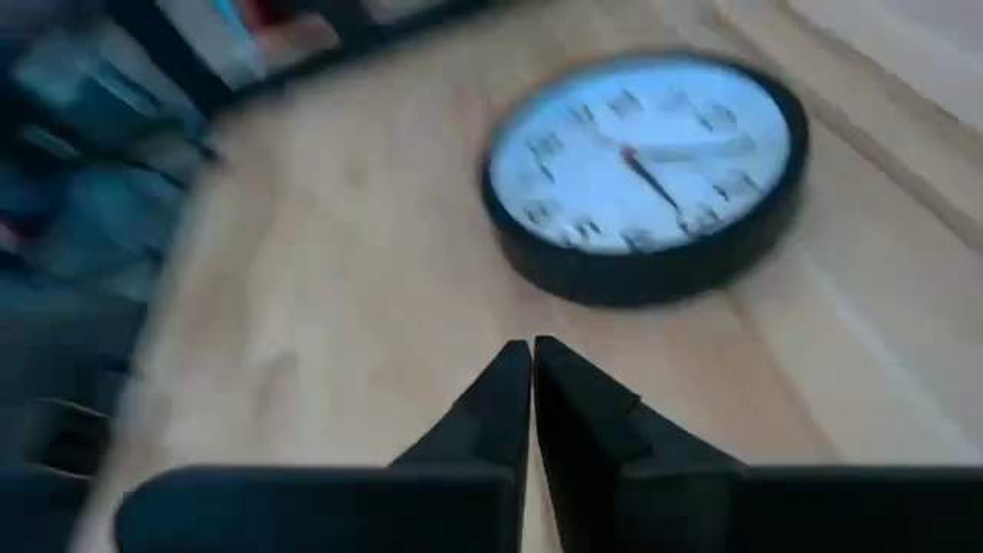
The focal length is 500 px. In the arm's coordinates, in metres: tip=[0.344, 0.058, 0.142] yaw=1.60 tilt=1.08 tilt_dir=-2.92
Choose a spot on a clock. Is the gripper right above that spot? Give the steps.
Clock: at (642, 163)
Spot straight below the gripper: (625, 525)
Error right in the picture ≈ 0.050 m
Error up in the picture ≈ 0.219 m
Picture right, in the arm's axes = (cos(yaw), sin(yaw)) = (cos(1.60), sin(1.60)) = (-0.029, 1.000)
Picture up, in the arm's axes = (-sin(yaw), cos(yaw)) = (-1.000, -0.029)
Move = error right * picture right + error up * picture up = 0.050 * (-0.029, 1.000) + 0.219 * (-1.000, -0.029) = (-0.220, 0.044) m
New position = tip + move = (0.344, 0.058) + (-0.220, 0.044) = (0.124, 0.102) m
Length of the move = sqrt((-0.220)^2 + 0.044^2) = 0.224 m
Lined up (within 0.02 m)? 0.224 >= 0.02, so no
